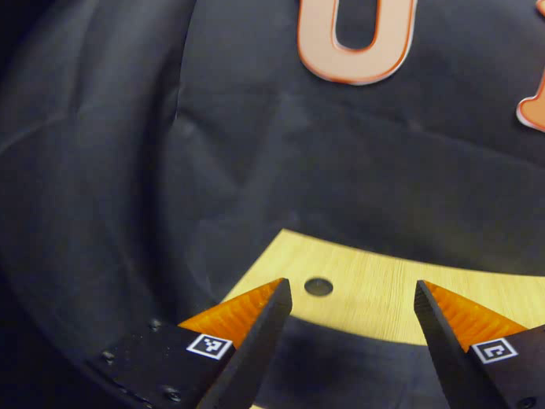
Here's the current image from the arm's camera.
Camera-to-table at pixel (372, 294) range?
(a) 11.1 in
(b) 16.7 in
b
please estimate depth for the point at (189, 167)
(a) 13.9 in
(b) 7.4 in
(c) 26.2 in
c
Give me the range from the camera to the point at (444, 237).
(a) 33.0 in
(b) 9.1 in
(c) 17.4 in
c
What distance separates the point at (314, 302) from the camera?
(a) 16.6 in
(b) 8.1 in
a
